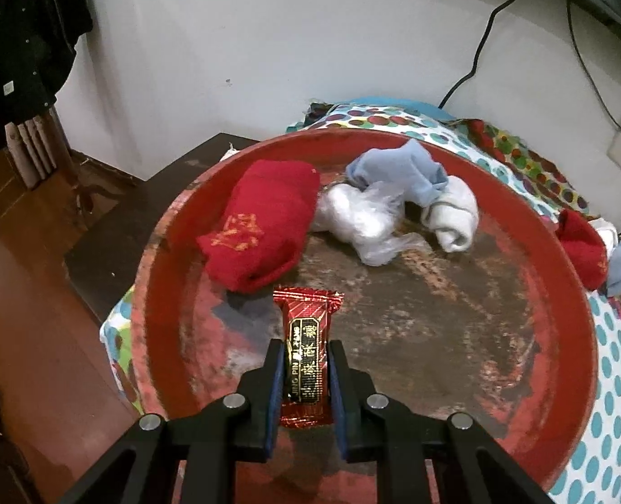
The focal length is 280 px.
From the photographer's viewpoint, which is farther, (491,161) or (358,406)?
(491,161)

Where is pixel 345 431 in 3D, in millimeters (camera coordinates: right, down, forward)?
(10, 50, 65)

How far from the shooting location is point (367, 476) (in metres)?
0.10

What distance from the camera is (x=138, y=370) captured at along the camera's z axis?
0.321 ft

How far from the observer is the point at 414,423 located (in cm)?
6.2

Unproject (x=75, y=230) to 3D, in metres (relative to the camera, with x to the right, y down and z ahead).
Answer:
(-1.173, -0.136, 1.021)

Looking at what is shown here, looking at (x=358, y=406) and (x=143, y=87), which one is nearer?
(x=358, y=406)

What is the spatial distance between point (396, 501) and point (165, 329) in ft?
0.45

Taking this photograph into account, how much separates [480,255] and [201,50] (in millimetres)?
675

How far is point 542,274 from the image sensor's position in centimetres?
18.5

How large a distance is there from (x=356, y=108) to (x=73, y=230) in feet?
4.68

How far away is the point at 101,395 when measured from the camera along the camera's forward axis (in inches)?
23.06

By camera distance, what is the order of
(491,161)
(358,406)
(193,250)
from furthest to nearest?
(491,161), (193,250), (358,406)

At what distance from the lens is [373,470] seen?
0.344 feet

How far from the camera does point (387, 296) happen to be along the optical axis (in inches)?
6.87

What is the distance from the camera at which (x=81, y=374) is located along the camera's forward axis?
61.5 centimetres

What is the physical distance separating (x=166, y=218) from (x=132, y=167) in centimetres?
123.4

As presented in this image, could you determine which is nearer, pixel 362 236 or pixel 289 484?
pixel 289 484

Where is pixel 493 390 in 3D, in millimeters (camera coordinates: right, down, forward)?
(117, 85, 131)

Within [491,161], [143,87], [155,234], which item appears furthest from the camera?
[143,87]

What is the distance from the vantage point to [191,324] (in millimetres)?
153

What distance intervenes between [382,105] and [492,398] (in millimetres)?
377

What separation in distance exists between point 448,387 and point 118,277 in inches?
16.82
